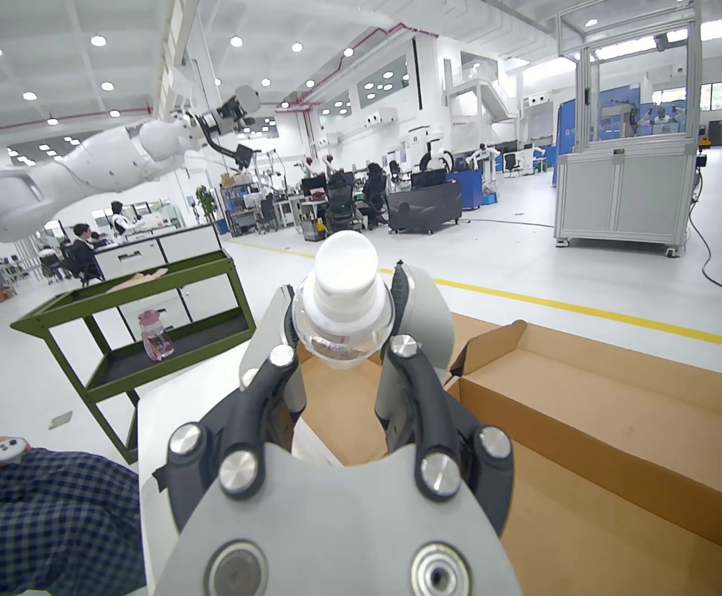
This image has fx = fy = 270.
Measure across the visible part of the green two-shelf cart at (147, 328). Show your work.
Real size ≈ 69.7 cm
Opposite edges: (76, 390), (230, 257)
Apparent size = sqrt((230 - 76)^2 + (390 - 257)^2) = 203 px
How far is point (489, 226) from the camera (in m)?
3.44
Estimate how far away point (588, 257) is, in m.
2.10
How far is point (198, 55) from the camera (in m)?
4.00
